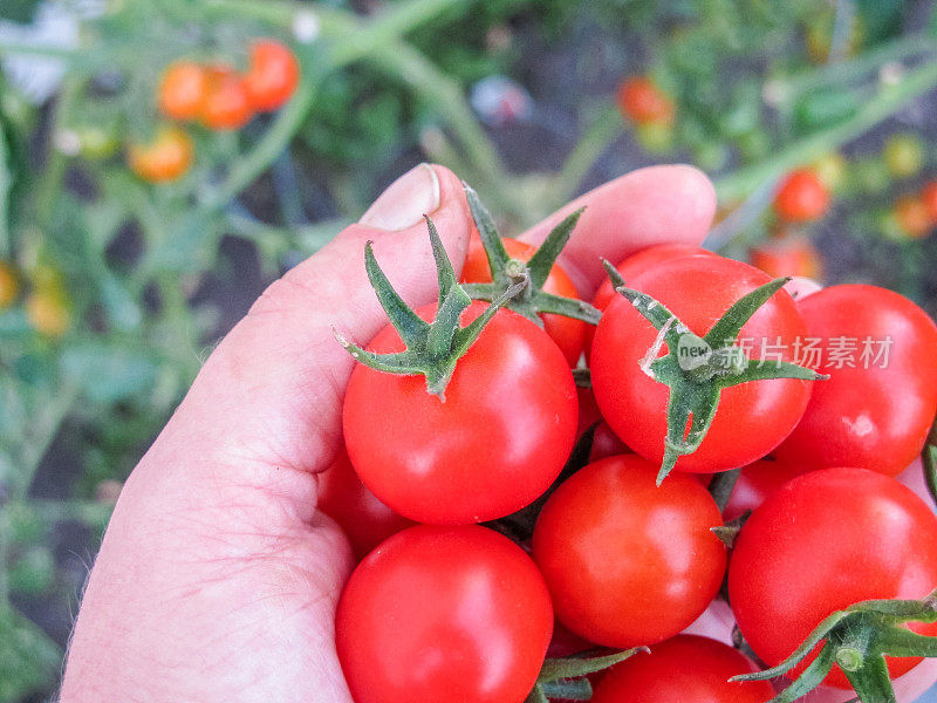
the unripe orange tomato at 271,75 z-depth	43 cm
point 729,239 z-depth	51 cm
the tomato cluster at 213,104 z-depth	42 cm
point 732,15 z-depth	50 cm
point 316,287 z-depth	28 cm
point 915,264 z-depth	54 cm
